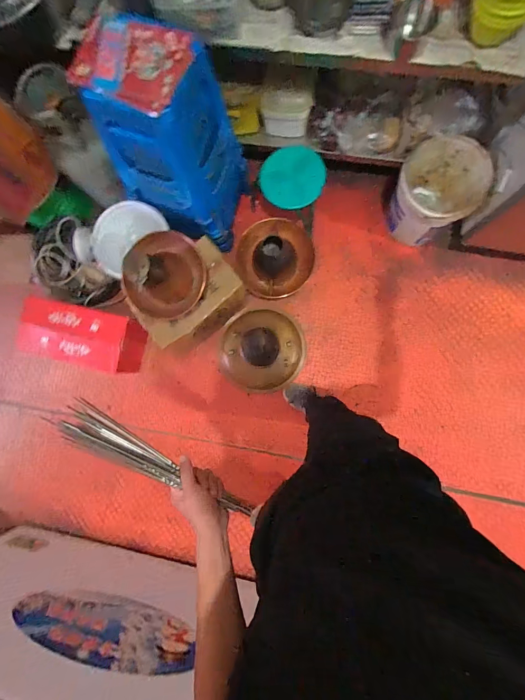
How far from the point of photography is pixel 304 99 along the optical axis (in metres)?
1.28

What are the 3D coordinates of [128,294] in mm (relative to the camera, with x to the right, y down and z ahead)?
(-495, -204, 1205)

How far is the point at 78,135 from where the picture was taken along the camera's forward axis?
1.14 m

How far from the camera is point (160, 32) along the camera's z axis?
2.898 ft

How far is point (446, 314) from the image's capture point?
1.52 meters

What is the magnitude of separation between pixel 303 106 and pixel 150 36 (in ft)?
2.14

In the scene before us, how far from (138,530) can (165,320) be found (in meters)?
1.05

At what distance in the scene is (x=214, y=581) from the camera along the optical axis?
503mm

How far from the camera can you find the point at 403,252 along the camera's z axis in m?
1.57

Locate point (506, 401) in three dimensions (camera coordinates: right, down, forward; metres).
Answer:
(1.055, 0.222, 1.409)

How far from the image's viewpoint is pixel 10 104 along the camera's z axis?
1.21m

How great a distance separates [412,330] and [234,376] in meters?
0.86

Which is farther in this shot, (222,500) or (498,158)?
(498,158)

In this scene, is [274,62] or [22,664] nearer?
[274,62]

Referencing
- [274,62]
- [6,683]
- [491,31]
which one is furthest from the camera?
[6,683]

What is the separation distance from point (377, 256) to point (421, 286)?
0.25 metres

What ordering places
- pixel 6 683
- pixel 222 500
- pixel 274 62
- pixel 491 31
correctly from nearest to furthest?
pixel 222 500, pixel 491 31, pixel 274 62, pixel 6 683

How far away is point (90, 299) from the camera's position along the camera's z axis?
1455 mm

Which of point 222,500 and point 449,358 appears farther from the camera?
point 449,358

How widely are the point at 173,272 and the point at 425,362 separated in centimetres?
118.0

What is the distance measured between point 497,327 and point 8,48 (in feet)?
7.16

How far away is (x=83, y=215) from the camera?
1527 mm

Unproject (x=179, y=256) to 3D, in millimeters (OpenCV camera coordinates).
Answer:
(-293, -332, 1156)
